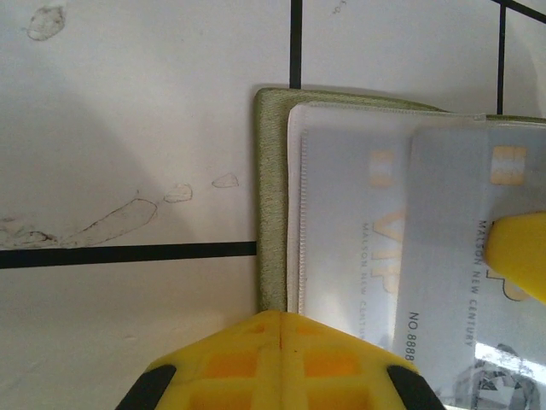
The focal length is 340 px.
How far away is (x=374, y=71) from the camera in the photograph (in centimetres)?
11.3

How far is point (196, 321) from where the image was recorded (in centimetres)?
8.9

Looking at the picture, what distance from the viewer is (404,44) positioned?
0.118m

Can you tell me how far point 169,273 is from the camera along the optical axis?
3.39 inches

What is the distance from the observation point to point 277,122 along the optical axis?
9.7cm

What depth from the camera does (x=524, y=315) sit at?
0.112 meters

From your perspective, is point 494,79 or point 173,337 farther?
point 494,79

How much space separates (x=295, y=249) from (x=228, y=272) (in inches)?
0.78

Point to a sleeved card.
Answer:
(367, 248)

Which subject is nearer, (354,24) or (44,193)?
(44,193)

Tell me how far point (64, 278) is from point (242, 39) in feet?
0.247

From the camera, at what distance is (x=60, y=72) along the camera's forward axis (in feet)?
0.245

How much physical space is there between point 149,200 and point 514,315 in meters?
0.121

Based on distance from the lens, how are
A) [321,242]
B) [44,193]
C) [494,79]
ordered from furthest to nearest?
[494,79], [321,242], [44,193]

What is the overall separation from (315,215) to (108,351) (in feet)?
0.205

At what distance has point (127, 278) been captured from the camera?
0.268 ft

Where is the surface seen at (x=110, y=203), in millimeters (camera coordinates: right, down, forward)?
(-38, -1, 80)

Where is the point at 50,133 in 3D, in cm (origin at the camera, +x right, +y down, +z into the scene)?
(-4.9, -1.6, 7.4)
